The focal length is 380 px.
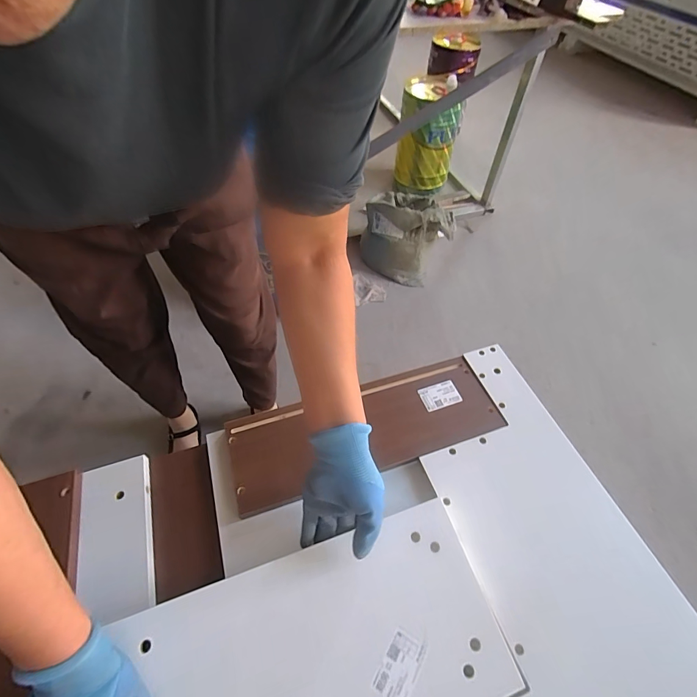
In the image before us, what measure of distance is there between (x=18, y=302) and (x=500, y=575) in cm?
151.2

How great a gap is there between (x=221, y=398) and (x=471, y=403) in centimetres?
92.9

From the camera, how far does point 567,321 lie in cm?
153.3

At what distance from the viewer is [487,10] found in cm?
113.5

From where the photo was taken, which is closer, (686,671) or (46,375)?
(686,671)

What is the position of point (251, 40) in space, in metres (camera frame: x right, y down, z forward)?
(-0.052, -0.164, 0.209)

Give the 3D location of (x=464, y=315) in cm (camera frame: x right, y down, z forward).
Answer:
(46.1, -12.9, 149.7)

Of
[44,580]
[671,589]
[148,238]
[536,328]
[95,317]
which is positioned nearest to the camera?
[44,580]

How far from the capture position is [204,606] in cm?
41.1

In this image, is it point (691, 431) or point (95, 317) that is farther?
point (691, 431)

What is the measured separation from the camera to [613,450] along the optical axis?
1205 millimetres

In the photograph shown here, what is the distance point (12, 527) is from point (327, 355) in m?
0.299

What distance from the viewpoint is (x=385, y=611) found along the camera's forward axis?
405 mm

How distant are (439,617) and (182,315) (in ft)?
3.780

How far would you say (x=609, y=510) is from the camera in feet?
1.597

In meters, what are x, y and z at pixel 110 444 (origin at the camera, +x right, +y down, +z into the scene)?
(-0.716, 0.292, 1.130)

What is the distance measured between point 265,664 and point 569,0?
172.3 cm

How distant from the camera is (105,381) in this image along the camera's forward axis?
125.1 centimetres

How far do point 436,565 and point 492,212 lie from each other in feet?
6.195

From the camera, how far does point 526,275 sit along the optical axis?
5.768 ft

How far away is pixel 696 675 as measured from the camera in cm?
38.4

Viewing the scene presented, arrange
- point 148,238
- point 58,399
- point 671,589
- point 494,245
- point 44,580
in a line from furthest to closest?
point 494,245
point 58,399
point 148,238
point 671,589
point 44,580

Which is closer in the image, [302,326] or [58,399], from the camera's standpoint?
[302,326]
